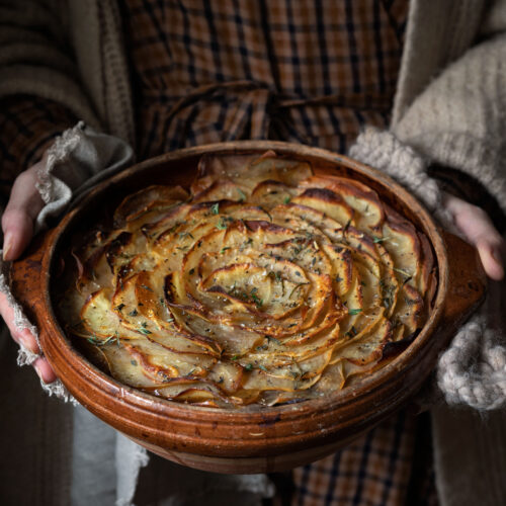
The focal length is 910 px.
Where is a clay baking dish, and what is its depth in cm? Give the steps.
Position in the image: (246, 424)
Opposite edges: (39, 331), (448, 339)
Size in pixels = √((448 − 39)² + (339 − 331)²) = 409 px
True size ≈ 31.0 cm
Depth = focal length × true size ÷ size in pixels = 910 × 31.0 ÷ 409 = 69.0 cm
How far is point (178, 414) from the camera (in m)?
0.664
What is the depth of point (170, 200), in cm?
86.2
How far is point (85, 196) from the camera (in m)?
0.829
